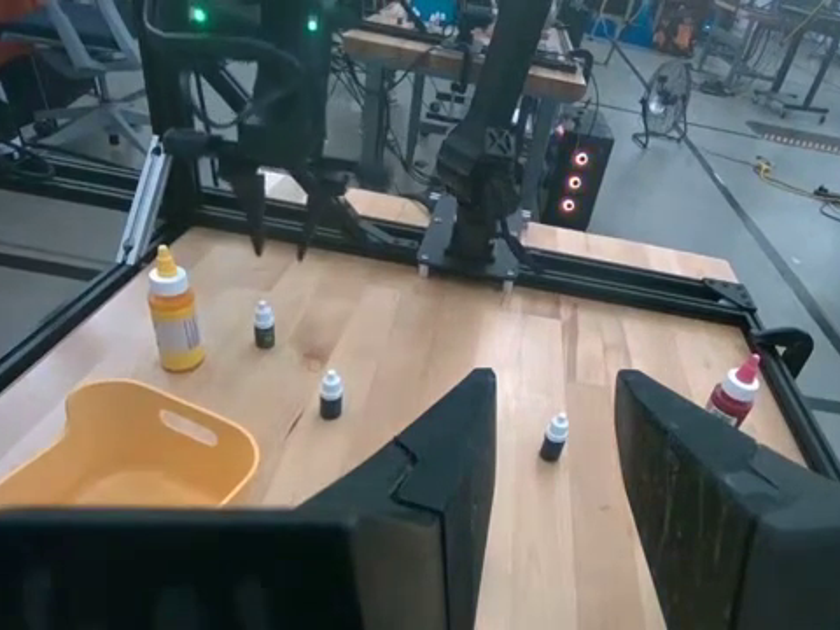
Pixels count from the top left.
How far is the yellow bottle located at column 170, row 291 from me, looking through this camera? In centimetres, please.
46.1 centimetres
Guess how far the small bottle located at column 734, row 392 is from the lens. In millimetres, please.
488 millimetres
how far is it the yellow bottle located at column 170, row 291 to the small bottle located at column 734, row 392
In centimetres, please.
47.8 centimetres
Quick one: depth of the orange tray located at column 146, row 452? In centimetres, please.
40.5 centimetres
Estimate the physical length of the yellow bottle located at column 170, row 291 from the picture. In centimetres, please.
11.1 centimetres
